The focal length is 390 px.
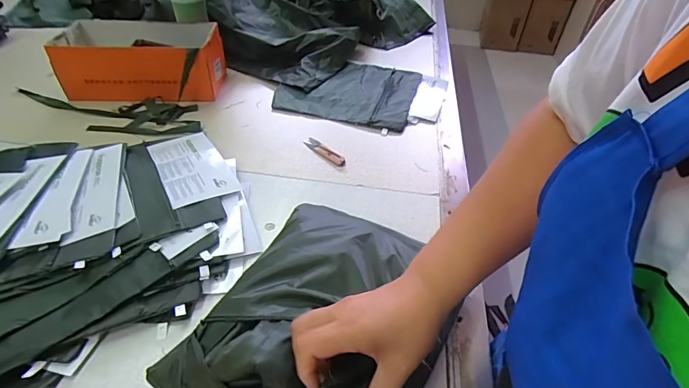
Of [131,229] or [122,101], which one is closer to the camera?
[131,229]

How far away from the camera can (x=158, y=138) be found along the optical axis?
0.71 metres

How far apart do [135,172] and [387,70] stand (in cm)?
65.9

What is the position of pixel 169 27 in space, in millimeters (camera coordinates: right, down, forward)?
(-373, -354, 835)

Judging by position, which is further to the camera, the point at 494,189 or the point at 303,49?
the point at 303,49

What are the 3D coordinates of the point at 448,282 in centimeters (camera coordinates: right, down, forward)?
(8.3, 7.1, 31.4)

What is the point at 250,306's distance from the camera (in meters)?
0.38

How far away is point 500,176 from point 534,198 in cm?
3.2

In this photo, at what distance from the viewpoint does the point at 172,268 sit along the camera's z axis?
474 mm

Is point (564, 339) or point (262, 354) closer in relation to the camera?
point (564, 339)

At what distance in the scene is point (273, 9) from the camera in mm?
1096

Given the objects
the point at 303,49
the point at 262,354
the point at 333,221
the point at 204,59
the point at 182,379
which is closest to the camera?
the point at 262,354

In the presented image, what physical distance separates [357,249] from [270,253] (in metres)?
0.10

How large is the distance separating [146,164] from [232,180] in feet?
0.49

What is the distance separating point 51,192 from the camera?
1.823ft

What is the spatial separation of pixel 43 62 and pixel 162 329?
741 mm

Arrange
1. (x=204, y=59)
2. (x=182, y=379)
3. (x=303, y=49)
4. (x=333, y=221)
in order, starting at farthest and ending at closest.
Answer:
(x=303, y=49), (x=204, y=59), (x=333, y=221), (x=182, y=379)

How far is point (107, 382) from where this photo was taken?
0.40m

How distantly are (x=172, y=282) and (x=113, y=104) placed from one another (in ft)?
1.58

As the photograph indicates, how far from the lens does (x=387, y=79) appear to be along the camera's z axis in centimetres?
97.4

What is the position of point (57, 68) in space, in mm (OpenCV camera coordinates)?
(-541, -236, 740)

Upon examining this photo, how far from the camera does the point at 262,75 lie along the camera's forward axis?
93.8 centimetres

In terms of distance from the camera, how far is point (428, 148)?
749mm
